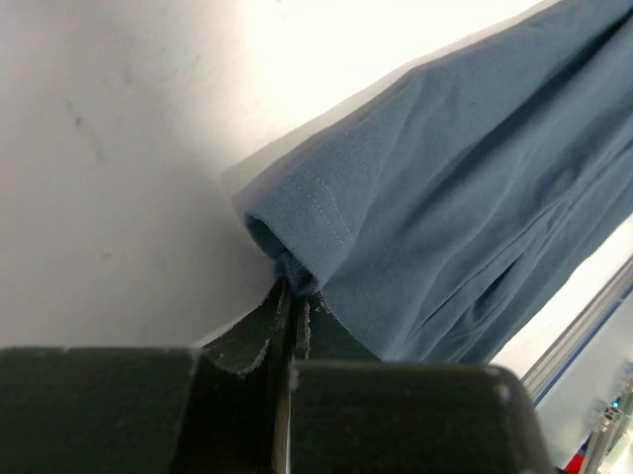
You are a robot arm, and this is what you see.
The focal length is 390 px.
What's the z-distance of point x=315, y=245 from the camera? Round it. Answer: About 0.14 m
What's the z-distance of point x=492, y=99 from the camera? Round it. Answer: About 0.18 m
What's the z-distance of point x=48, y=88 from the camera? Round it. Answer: About 0.09 m
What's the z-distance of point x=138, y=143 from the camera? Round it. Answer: About 0.10 m
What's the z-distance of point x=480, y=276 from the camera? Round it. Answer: About 0.23 m
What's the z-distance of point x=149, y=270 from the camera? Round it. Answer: About 0.12 m
